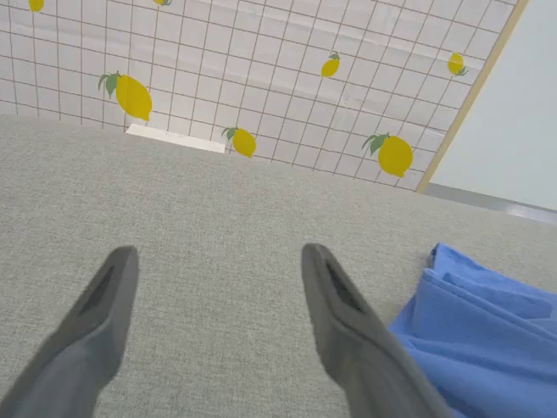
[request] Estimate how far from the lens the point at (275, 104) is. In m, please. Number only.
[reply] 0.889
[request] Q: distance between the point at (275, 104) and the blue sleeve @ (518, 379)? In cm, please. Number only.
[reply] 76.1
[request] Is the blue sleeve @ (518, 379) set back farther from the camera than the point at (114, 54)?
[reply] No.
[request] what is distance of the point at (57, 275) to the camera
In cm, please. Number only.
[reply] 22.1
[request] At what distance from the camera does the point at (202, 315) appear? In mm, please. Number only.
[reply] 228
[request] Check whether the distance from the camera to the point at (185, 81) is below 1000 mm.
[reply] Yes.
